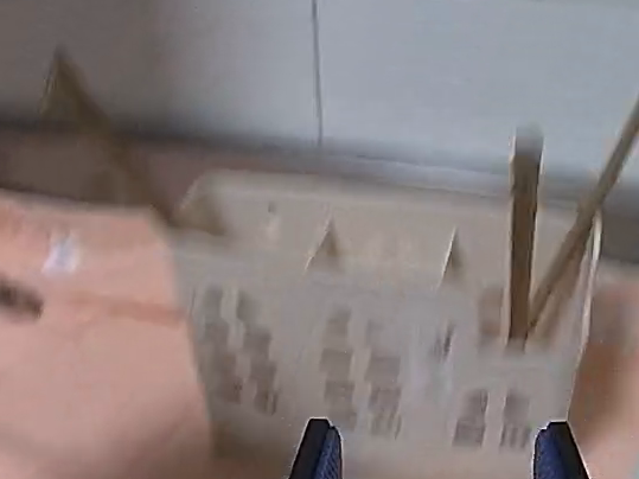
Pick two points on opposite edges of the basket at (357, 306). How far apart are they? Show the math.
Physical size ≈ 18.3 cm
Edges: (186, 311), (581, 355)
Size in the image = √((581 - 186)² + (355 - 311)²) = 397 px
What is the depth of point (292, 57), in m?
0.434
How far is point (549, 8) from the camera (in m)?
0.379
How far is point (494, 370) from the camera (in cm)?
31.2
